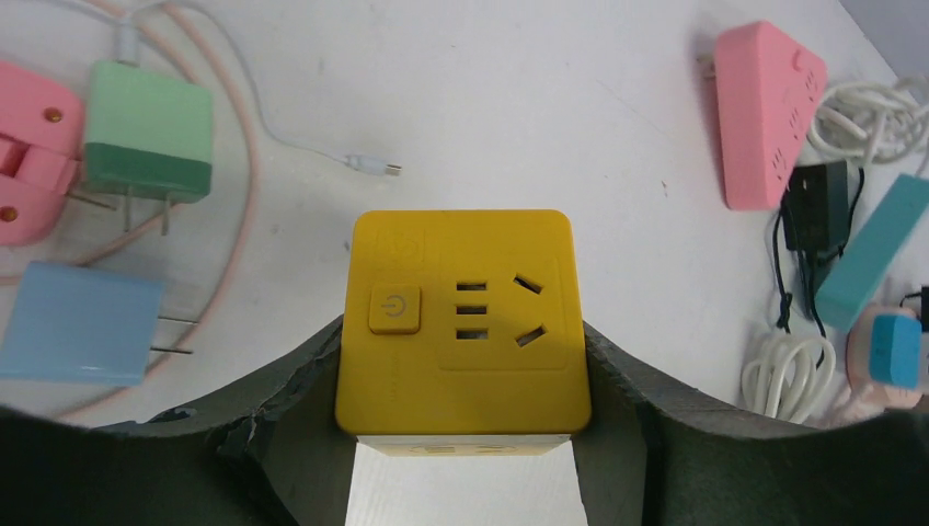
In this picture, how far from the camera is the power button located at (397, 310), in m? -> 0.113 meters from the camera.
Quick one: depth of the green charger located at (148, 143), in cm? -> 18.1 centimeters or so.
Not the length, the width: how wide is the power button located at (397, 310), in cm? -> About 1.2 centimeters, judging by the image.
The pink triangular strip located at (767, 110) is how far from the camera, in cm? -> Approximately 32.1 centimeters.
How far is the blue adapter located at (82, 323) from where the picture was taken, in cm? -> Around 17.1 centimeters.
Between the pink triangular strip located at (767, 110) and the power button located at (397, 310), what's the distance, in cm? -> The distance is about 32.4 centimeters.
